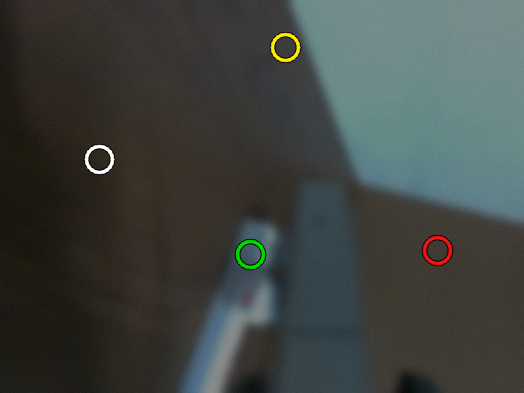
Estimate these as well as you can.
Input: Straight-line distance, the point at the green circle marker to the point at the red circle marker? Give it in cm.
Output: 48.3 centimeters
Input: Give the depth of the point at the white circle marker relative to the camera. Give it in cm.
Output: 36.8 centimeters
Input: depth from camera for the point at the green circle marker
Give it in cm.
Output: 58.5 centimeters
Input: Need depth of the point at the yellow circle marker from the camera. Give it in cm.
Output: 57.9 centimeters
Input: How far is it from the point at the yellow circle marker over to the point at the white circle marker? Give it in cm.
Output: 28.2 centimeters
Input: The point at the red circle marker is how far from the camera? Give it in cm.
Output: 93.8 centimeters
